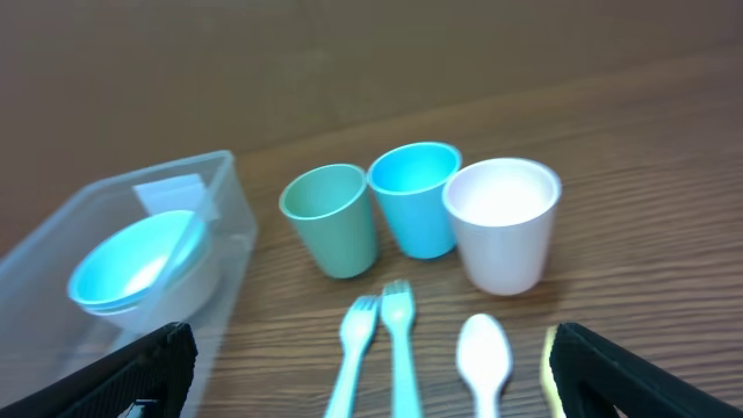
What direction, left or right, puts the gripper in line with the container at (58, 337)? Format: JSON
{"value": "left"}
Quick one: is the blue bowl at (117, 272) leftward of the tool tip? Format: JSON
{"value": true}
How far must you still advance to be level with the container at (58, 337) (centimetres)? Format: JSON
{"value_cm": 19.5}
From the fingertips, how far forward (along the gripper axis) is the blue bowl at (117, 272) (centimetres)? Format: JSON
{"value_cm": 23.9}
